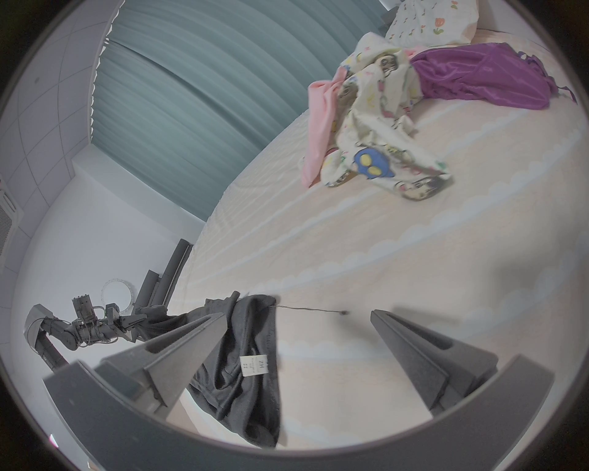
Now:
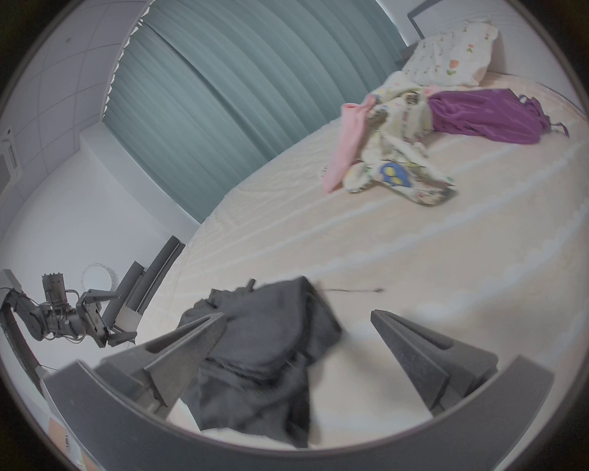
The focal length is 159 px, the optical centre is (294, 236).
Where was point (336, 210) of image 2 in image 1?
[314, 209]
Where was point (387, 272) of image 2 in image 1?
[358, 291]
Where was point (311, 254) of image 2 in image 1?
[287, 262]
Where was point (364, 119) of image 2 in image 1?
[333, 97]
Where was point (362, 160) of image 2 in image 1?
[337, 147]
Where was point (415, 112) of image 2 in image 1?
[395, 78]
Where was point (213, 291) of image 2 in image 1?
[207, 300]
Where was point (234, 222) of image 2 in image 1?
[229, 223]
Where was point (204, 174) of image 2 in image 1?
[202, 174]
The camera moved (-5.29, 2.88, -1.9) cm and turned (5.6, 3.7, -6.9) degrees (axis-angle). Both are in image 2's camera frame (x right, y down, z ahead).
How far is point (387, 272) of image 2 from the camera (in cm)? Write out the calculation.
Same point in image 1: (358, 291)
Lens distortion: too large to triangulate
Estimated depth ≈ 14.2 cm
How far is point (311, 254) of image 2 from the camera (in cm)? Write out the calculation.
Same point in image 1: (287, 262)
Lens distortion: small
With the camera's turn undone = (287, 262) rotated by (-5.6, -3.7, 6.9) degrees = (272, 277)
Shift in x = 272 - 311 = -39 px
Pixels from centre = 272 - 294 = -22 px
Depth = (focal length × move right - pixels from centre × move ahead) / shift = (159 × (-5.29) - (-22) × (-1.9)) / (-39) = (-841.11 - 41.8) / (-39) = -882.91 / (-39) = 22.6 cm
